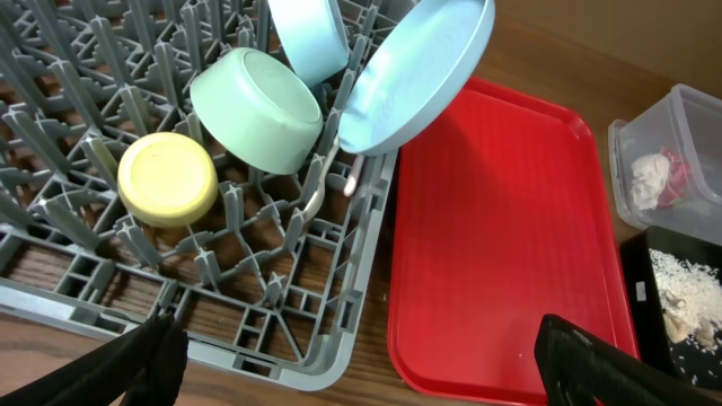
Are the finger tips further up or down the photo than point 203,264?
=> Down
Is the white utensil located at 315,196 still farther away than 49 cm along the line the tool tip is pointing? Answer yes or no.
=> No
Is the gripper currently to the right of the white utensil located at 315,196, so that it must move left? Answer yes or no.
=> Yes
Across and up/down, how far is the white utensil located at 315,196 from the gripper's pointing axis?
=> Left: 4.2 cm, down: 6.8 cm
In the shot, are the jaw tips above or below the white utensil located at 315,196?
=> Below
